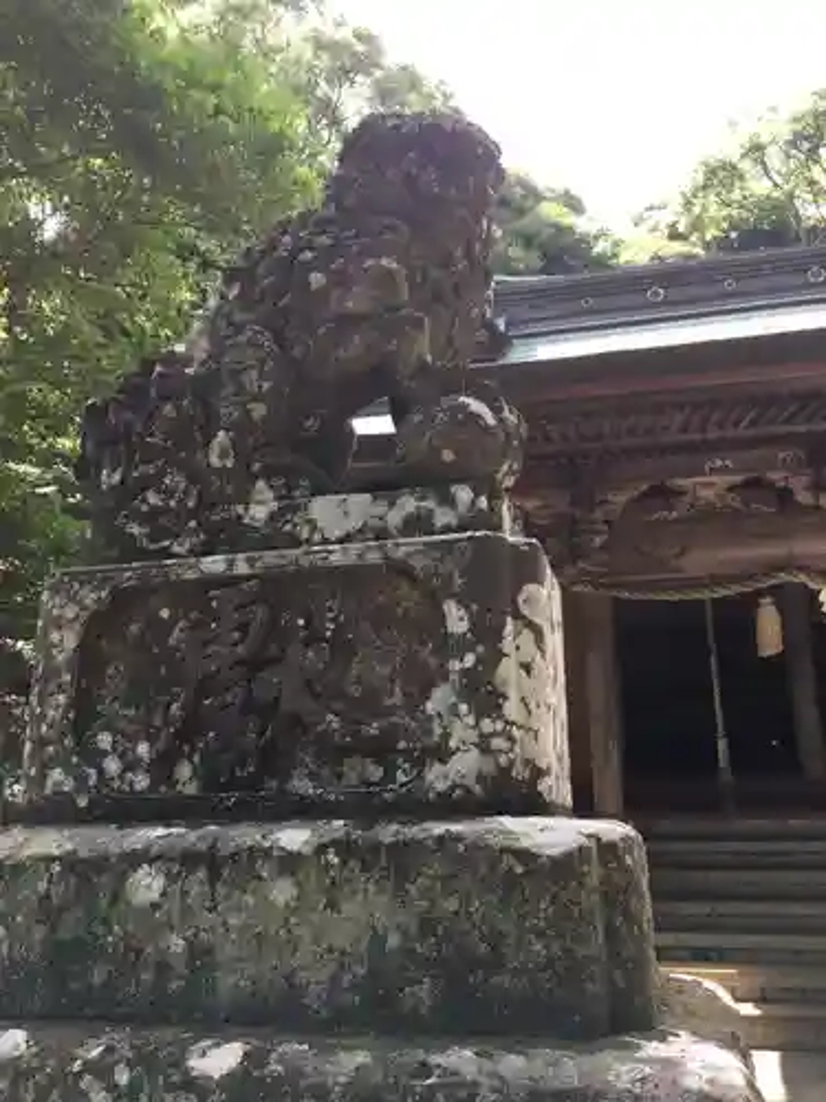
the stone base block @ (305, 684) longest visible dimension (meters) ... 0.9
longest extent of the stone komainu statue (meters) ... 0.9
camera-to-stone komainu statue distance (meters) ... 2.7
